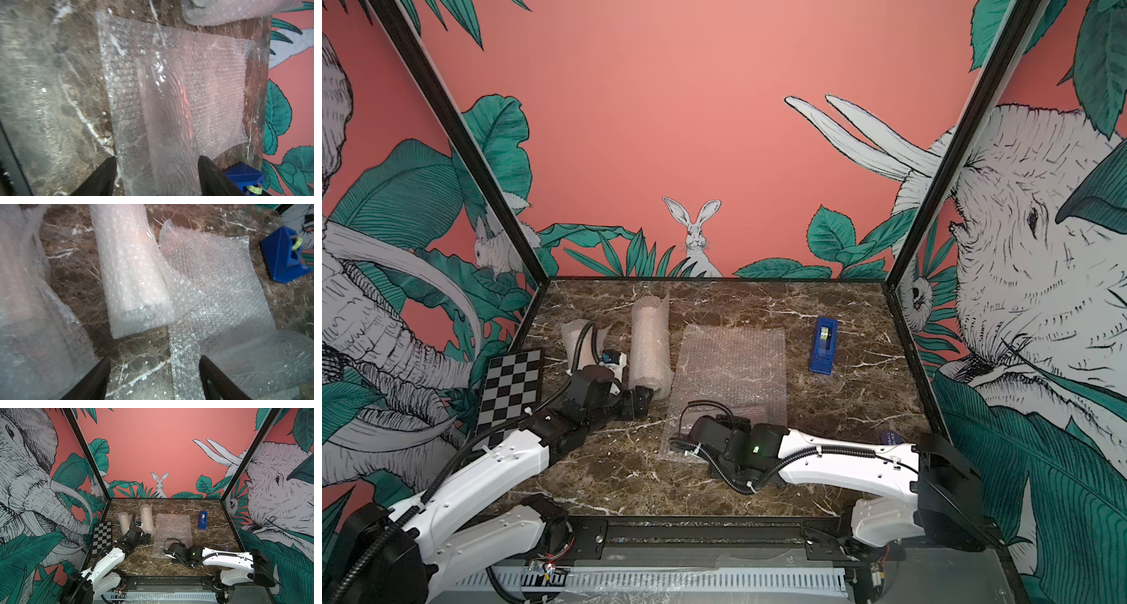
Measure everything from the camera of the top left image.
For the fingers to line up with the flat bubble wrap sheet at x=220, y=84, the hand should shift 178 millimetres to the right.
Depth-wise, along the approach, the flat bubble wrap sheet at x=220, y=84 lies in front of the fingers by 227 millimetres.
